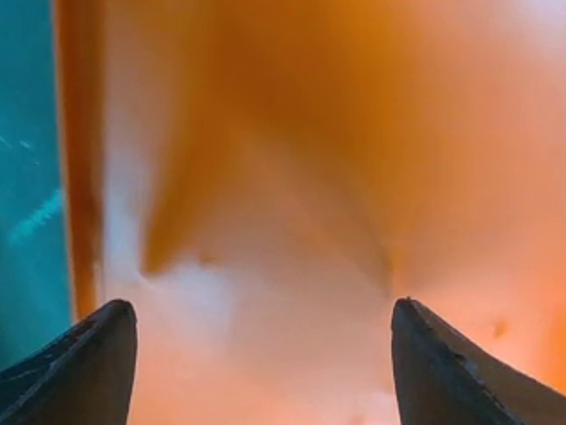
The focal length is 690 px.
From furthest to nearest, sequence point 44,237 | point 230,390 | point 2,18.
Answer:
point 230,390 > point 44,237 > point 2,18

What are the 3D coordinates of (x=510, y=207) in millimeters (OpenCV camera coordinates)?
(48, -1, 147)

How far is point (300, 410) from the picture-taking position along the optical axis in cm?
17.7

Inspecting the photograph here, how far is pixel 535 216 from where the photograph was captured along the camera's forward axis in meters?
0.148

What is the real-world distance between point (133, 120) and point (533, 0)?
79mm

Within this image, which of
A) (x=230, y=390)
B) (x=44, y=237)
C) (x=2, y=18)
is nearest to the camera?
(x=2, y=18)

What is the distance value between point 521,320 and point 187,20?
0.331 ft

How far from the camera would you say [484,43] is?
0.130 m

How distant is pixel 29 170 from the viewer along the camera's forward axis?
5.70 inches

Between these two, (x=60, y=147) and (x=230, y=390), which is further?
(x=230, y=390)

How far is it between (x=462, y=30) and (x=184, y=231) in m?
0.071

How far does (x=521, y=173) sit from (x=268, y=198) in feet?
0.172

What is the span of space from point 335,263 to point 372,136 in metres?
0.031

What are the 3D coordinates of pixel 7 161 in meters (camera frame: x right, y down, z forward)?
(-0.057, -0.011, 0.144)

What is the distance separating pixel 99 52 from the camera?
13.2cm

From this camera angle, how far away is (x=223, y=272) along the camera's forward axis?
15.6cm

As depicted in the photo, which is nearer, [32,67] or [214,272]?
[32,67]

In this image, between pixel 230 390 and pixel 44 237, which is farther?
pixel 230 390

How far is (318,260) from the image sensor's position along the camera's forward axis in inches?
6.06

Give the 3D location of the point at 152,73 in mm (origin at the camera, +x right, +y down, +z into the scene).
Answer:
(-25, -27, 134)

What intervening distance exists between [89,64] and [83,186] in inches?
1.05

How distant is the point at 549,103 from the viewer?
0.445ft

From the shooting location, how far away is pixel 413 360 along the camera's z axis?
0.129m
